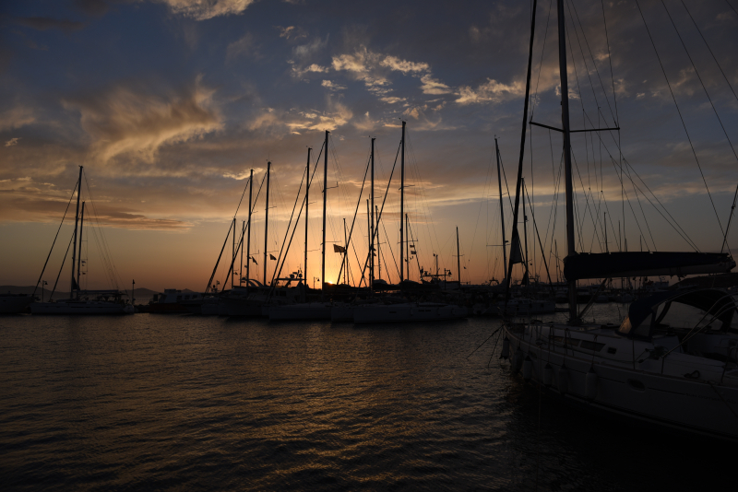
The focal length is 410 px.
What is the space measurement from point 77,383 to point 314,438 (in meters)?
13.0

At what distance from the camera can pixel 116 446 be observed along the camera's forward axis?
10836mm

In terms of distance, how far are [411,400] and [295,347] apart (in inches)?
576

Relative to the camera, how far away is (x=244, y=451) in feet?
34.3

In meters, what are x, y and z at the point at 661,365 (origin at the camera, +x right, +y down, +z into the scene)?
(7.11, 2.90, 9.91)

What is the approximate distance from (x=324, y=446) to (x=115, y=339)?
30.3 metres

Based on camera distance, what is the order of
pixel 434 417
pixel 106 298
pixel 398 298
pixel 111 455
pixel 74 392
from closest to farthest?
pixel 111 455, pixel 434 417, pixel 74 392, pixel 398 298, pixel 106 298

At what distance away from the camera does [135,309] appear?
244 feet

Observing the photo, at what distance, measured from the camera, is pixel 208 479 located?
8984 millimetres

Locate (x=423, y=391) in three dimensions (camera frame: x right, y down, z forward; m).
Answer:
(2.16, 5.72, 16.06)

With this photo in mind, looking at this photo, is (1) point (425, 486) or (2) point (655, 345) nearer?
(1) point (425, 486)

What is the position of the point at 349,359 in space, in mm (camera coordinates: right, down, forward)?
(-1122, 6442, 23078)

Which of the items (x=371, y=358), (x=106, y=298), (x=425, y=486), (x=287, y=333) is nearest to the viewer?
(x=425, y=486)

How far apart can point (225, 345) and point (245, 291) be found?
30.1m

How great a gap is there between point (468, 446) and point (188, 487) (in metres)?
6.73

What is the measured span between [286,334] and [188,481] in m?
26.7

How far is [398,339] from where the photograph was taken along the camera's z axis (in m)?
31.3

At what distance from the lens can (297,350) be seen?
26625mm

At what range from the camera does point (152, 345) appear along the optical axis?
98.3ft

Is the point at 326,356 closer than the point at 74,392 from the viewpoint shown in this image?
No

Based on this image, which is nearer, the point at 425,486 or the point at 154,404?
the point at 425,486

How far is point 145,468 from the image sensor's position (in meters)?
9.52

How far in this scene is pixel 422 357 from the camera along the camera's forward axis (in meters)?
23.5
